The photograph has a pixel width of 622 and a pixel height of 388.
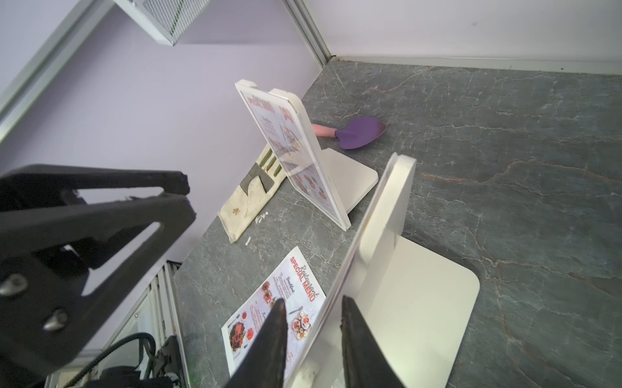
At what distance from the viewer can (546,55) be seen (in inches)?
11.52

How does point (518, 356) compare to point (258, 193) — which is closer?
point (518, 356)

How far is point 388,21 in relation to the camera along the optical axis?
41.9 centimetres

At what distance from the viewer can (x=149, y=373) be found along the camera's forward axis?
432mm

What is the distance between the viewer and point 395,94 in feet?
1.390

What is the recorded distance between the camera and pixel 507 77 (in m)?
0.317

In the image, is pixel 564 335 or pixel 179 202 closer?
pixel 179 202

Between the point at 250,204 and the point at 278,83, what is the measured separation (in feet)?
1.060

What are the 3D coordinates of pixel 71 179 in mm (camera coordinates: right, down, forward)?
(-141, -5, 127)

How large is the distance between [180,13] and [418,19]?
387mm

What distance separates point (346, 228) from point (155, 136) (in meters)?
0.458

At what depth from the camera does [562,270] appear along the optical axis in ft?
0.687

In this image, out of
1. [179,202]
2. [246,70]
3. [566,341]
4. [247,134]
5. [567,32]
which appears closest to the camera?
[179,202]

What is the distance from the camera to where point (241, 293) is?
41.9cm

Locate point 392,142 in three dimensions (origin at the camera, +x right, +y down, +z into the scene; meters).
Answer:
(0.139, -0.075, 0.379)

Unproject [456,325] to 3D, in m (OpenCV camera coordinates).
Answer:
(0.153, 0.136, 0.231)

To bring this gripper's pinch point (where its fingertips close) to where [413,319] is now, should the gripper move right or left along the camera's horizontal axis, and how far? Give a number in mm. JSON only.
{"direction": "right", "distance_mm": 116}

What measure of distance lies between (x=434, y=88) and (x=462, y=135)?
109mm

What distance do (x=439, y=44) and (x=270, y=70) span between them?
1.288 feet

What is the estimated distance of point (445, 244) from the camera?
271mm

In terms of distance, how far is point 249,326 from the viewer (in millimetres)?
377

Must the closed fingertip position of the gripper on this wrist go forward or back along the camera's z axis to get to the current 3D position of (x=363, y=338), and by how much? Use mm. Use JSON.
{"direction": "back", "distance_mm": 25}

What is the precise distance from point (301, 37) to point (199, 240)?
59.8 centimetres

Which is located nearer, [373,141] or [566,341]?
[566,341]

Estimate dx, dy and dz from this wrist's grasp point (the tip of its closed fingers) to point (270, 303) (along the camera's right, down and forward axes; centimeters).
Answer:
(-7.2, 13.3, 27.8)

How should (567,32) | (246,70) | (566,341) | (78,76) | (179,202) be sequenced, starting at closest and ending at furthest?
(179,202)
(566,341)
(567,32)
(78,76)
(246,70)

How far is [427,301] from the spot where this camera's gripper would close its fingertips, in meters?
0.218
